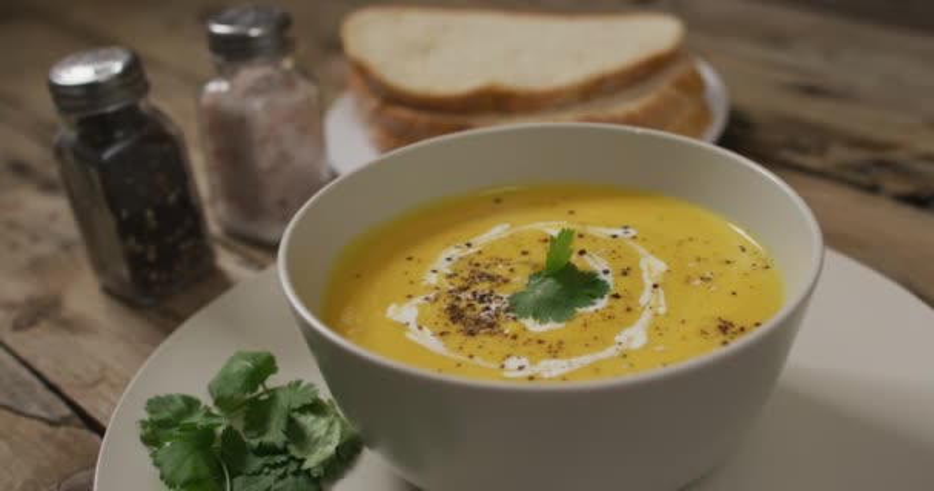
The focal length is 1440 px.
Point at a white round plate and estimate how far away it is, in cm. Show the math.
Pixel: (361, 149)
Edge pixels: (324, 140), (727, 100)
Apparent size = sqrt((727 - 324)^2 + (140 - 100)^2) = 405 px
Physical size ≈ 15.2 cm
Distance = focal length * physical size / apparent size = 1440 * 15.2 / 405 = 54.0 cm
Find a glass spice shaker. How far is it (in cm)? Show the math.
Pixel: (126, 177)
Edge pixels: (86, 51), (163, 296)
Apparent size = sqrt((163 - 86)^2 + (296 - 51)^2) = 257 px
Physical size ≈ 8.3 cm
Distance = focal length * physical size / apparent size = 1440 * 8.3 / 257 = 46.5 cm
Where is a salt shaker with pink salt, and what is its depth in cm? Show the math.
Pixel: (260, 123)
Edge pixels: (251, 6), (266, 243)
Apparent size = sqrt((266 - 251)^2 + (243 - 6)^2) = 237 px
Physical size ≈ 8.3 cm
Distance = focal length * physical size / apparent size = 1440 * 8.3 / 237 = 50.4 cm
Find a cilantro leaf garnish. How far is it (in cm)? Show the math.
Pixel: (558, 286)
Edge pixels: (523, 318), (576, 267)
Apparent size = sqrt((576 - 523)^2 + (318 - 267)^2) = 74 px
Physical size ≈ 1.9 cm
Distance = focal length * physical size / apparent size = 1440 * 1.9 / 74 = 37.0 cm
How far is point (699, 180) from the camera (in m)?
0.414
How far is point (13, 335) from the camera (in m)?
0.459
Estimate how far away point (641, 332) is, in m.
0.365
